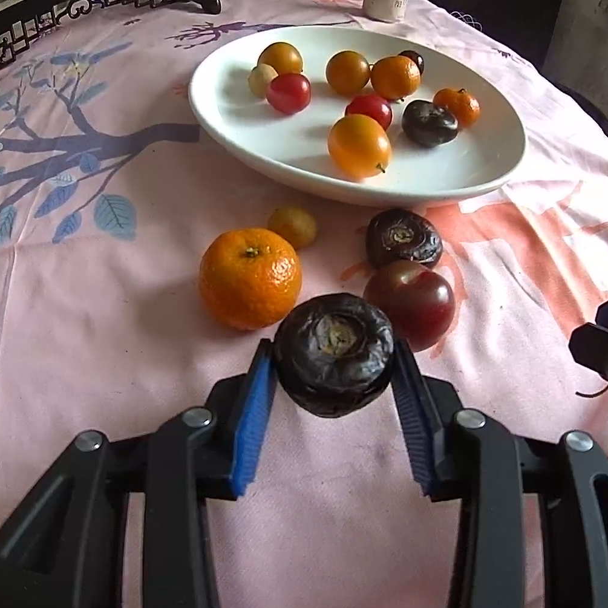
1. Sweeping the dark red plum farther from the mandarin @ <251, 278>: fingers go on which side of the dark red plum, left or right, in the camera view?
left
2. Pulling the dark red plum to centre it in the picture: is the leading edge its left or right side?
left
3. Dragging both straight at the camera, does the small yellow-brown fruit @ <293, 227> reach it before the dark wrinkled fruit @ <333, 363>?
no
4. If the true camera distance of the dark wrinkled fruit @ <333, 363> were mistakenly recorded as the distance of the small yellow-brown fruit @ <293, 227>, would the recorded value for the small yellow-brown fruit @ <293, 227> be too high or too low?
too low
